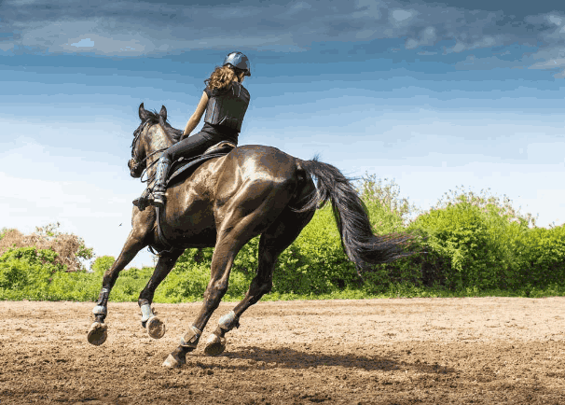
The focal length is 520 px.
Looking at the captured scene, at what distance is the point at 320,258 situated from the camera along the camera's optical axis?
1800cm

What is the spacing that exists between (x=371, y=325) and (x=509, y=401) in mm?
5551

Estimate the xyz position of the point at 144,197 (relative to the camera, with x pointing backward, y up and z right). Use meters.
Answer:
(-6.14, 0.06, -1.63)

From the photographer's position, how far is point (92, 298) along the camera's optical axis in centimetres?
1570

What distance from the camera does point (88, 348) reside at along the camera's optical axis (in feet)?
22.2

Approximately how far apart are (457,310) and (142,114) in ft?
31.7

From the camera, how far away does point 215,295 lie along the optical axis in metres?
5.39

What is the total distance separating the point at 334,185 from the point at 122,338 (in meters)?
4.21

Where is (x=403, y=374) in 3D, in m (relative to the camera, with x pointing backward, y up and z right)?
(-5.40, -1.79, 1.26)

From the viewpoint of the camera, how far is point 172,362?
541cm

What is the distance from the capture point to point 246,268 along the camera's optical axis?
1697 centimetres

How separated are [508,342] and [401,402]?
4.51m

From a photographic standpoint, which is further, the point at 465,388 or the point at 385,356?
the point at 385,356

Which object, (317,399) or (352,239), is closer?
(317,399)

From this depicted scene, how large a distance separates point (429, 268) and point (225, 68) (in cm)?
1568

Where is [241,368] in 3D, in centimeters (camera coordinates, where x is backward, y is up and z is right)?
(-561, -179, -44)

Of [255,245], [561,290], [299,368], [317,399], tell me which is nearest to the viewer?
[317,399]

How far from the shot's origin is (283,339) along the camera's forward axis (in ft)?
26.3

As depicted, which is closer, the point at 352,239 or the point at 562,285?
the point at 352,239

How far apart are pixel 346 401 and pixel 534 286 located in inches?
807

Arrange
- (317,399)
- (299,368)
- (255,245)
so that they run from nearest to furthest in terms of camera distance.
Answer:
1. (317,399)
2. (299,368)
3. (255,245)

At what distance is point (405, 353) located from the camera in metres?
6.80

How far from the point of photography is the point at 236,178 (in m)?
5.52
